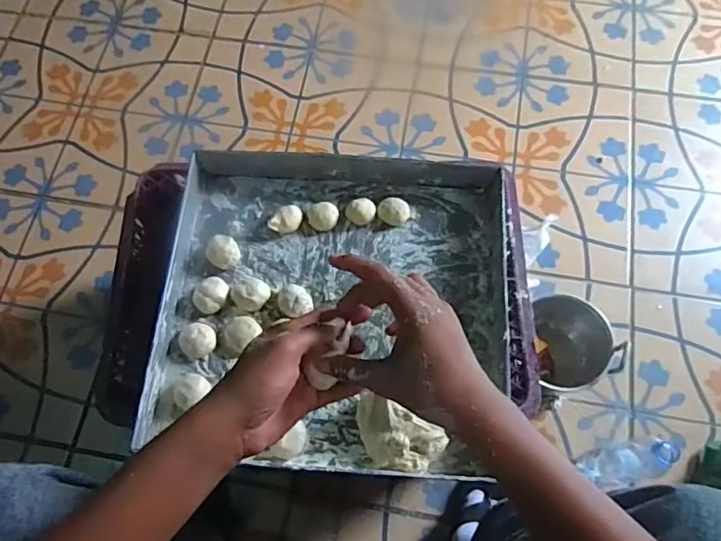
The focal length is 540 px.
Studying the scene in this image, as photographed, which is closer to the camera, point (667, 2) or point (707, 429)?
point (707, 429)

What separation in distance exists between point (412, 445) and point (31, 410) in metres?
0.76

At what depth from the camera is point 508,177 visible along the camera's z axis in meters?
0.84

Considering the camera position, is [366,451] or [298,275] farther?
[298,275]

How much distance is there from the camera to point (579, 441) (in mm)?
951

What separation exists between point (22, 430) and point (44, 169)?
0.57 meters

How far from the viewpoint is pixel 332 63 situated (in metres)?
1.33

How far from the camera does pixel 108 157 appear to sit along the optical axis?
1198 mm

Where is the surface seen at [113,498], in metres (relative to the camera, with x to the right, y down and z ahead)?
(-0.168, 0.155, 0.343)

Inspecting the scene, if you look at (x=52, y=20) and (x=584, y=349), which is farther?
(x=52, y=20)

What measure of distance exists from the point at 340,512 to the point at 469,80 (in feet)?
3.20

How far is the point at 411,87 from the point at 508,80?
223mm

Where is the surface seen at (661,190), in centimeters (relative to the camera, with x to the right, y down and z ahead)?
(64.4, -16.5, 119.9)

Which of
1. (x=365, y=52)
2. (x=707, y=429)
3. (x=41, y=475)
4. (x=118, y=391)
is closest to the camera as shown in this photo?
(x=41, y=475)

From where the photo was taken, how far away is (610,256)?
1123 mm

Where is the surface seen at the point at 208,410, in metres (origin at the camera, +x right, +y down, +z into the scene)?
(-0.112, 0.104, 0.381)

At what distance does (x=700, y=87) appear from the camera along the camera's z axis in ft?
4.37

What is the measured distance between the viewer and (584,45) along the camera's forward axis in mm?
1365

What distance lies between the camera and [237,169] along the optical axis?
2.736 feet

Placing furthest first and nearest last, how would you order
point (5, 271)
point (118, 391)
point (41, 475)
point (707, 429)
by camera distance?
1. point (5, 271)
2. point (707, 429)
3. point (118, 391)
4. point (41, 475)

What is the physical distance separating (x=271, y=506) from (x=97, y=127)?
3.006 ft

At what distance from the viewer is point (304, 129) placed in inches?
48.58

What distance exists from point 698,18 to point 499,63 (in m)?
0.53
